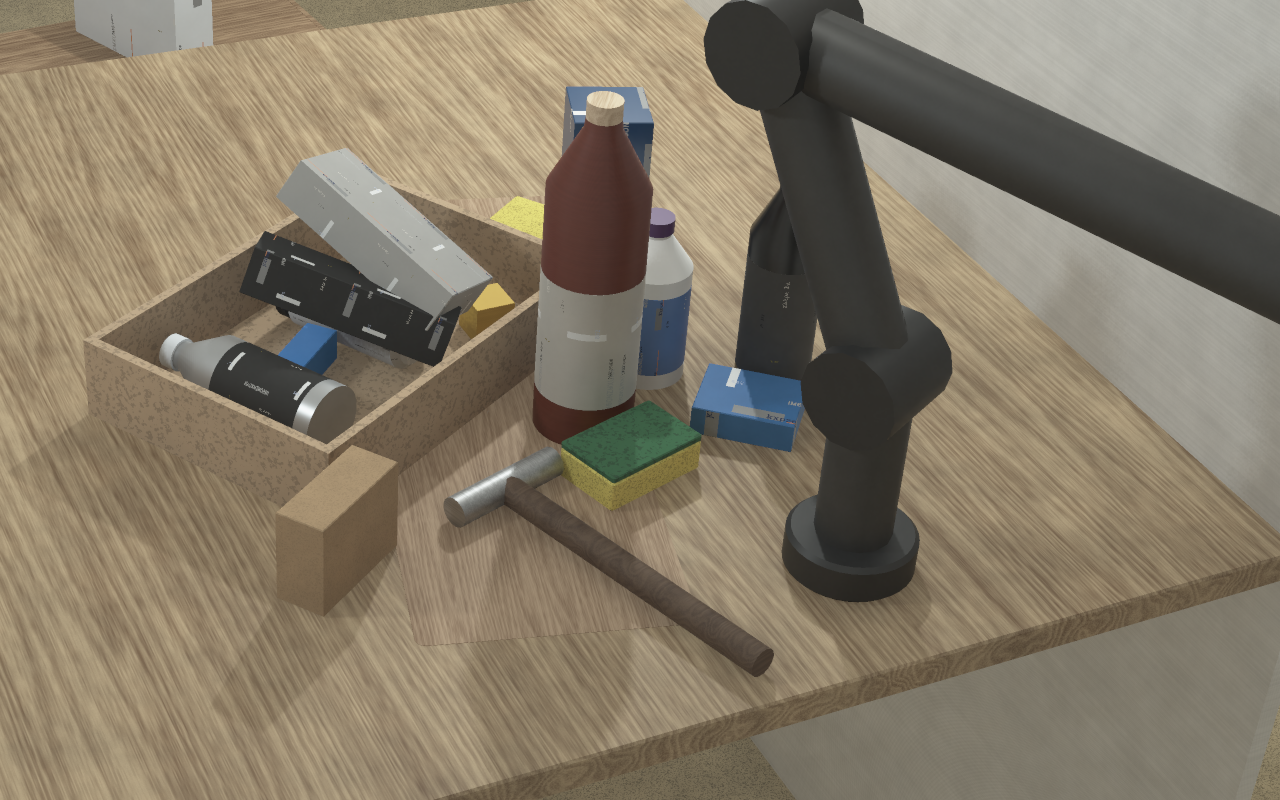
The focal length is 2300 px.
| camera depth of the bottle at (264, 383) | 1.90 m. |
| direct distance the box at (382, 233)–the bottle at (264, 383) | 0.16 m. |
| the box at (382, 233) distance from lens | 1.95 m. |
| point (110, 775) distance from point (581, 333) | 0.54 m. |
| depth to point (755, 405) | 1.99 m. |
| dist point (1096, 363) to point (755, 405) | 0.35 m. |
